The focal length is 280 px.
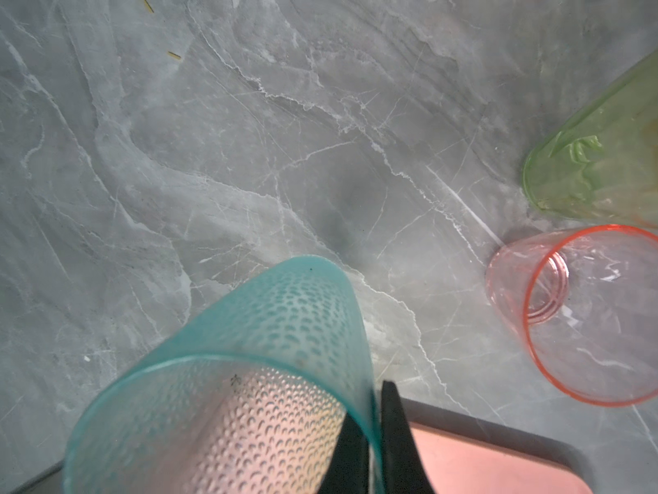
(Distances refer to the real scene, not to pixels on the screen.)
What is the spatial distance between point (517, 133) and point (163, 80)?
0.301m

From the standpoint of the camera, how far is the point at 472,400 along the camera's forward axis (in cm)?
21.9

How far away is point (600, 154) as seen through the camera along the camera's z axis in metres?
0.111

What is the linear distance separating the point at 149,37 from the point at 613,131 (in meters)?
0.339

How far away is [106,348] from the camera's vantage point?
28.6 centimetres

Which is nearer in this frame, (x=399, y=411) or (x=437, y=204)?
(x=399, y=411)

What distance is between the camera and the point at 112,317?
283 mm

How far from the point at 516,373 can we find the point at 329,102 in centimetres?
26.1

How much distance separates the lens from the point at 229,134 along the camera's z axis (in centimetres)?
25.1

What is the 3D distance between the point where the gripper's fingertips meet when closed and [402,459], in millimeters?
32

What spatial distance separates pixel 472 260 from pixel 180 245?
250mm

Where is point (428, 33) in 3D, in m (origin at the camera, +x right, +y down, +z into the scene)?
(0.080, -0.161, 0.210)

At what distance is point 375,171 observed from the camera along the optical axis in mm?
225

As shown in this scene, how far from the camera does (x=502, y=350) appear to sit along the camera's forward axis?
21.1 cm

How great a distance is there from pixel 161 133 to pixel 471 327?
30.6 centimetres

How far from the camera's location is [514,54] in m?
0.196

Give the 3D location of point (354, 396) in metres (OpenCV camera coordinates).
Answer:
(0.007, 0.037, 0.075)

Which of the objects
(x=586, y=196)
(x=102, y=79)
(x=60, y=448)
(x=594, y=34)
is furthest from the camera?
(x=60, y=448)

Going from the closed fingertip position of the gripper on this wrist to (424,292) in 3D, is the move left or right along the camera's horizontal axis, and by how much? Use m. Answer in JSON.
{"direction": "right", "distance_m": 0.066}

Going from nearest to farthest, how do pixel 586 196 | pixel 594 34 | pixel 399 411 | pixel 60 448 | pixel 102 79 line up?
pixel 399 411
pixel 586 196
pixel 594 34
pixel 102 79
pixel 60 448

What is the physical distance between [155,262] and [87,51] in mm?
181

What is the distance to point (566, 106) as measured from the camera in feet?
0.623

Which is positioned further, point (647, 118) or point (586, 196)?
point (586, 196)

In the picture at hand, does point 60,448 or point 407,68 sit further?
point 60,448

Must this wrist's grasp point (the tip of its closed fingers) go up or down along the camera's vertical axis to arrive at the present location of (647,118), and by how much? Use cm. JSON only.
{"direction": "up", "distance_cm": 9.2}

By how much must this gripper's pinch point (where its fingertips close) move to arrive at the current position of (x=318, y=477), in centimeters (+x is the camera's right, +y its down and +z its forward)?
(-1.8, 3.9, 2.2)

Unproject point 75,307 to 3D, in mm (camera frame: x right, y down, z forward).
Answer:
(-223, 50, 290)
